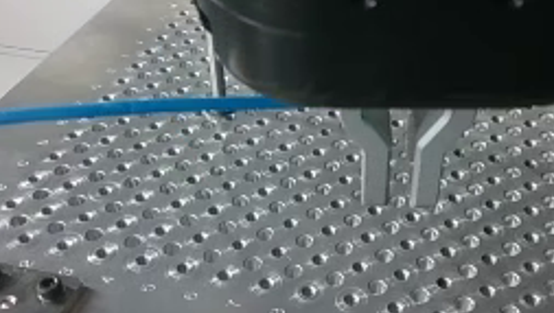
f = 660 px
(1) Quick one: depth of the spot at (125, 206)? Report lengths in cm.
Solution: Approx. 35.1 cm
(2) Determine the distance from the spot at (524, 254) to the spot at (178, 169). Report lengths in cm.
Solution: Approx. 18.8 cm
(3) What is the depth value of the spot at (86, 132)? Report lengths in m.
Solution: Approx. 0.401 m
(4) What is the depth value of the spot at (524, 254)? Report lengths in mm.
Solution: Approx. 313 mm
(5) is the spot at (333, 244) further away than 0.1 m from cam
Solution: Yes
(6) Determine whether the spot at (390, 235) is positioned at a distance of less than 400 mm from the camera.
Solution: Yes
